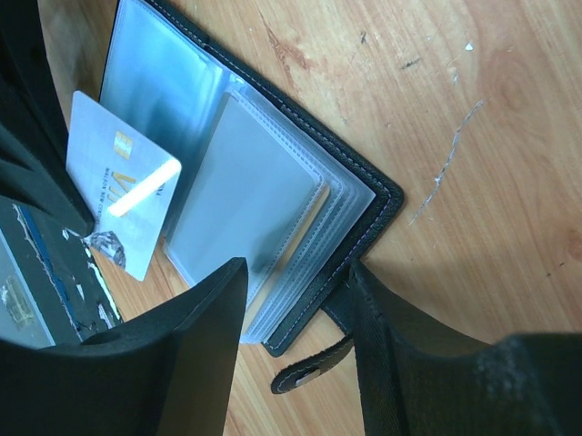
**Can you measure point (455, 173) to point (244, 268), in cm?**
Approximately 8cm.

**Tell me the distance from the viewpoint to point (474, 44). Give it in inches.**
That's 4in.

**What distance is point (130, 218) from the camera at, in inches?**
Roughly 7in.

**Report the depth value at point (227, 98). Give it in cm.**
That's 15cm.

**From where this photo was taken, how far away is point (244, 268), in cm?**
Roughly 14cm.

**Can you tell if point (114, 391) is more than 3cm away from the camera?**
Yes

